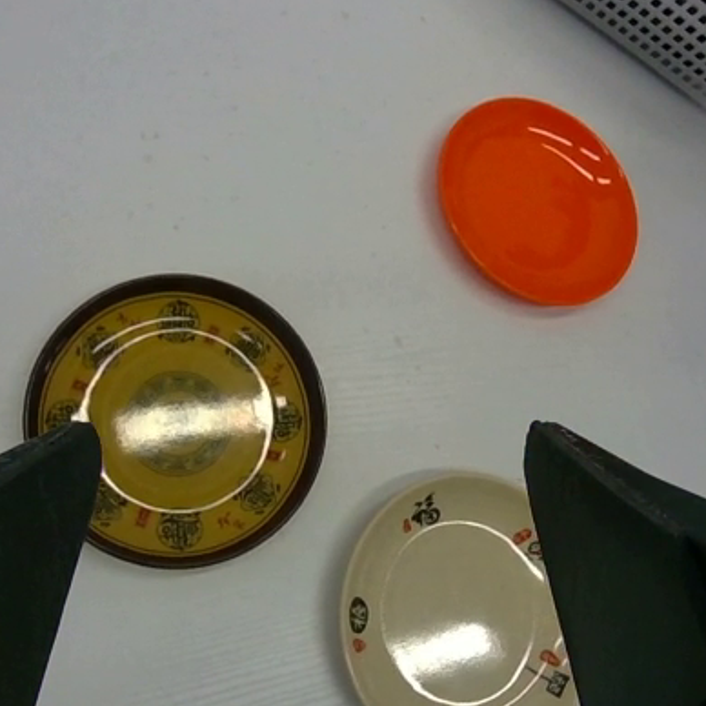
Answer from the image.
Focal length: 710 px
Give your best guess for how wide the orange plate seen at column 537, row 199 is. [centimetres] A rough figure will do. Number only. 15
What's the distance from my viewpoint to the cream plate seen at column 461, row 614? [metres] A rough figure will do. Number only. 0.38
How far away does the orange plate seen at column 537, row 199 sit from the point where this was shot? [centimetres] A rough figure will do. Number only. 47
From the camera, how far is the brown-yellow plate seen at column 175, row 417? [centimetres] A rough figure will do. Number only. 36
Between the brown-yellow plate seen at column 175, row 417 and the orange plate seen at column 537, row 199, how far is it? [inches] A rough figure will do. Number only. 11
